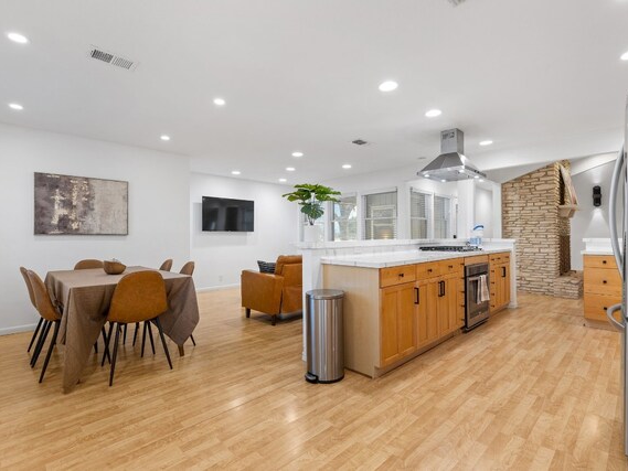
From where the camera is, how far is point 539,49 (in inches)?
103

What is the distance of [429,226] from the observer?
8.16m

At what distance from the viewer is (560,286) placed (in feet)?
20.4

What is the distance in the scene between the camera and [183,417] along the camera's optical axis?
7.27 feet

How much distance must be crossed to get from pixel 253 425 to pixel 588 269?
14.5ft

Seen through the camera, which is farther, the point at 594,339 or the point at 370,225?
the point at 370,225

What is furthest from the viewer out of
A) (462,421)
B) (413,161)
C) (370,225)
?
(370,225)

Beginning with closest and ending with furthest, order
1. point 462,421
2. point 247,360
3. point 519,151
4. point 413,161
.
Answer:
point 462,421 < point 247,360 < point 519,151 < point 413,161

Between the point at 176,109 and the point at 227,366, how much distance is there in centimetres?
284

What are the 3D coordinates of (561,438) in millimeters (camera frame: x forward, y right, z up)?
(1941, 1421, -1168)

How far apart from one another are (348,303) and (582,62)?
2.84 meters

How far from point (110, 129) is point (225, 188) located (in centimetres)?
361

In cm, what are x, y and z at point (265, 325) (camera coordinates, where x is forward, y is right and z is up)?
(448, -64, -120)

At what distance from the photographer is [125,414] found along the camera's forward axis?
89.2 inches

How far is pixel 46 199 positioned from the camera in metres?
4.53

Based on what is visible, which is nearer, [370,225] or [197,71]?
[197,71]

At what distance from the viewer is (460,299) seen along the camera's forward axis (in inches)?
152

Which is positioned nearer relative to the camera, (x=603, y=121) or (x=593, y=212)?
(x=603, y=121)

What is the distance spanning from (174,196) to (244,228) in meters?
2.64

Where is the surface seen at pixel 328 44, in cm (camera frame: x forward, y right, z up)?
(256, 11, 144)

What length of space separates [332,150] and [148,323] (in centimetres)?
391

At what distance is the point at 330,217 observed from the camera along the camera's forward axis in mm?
9131

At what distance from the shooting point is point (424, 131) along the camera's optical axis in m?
4.75
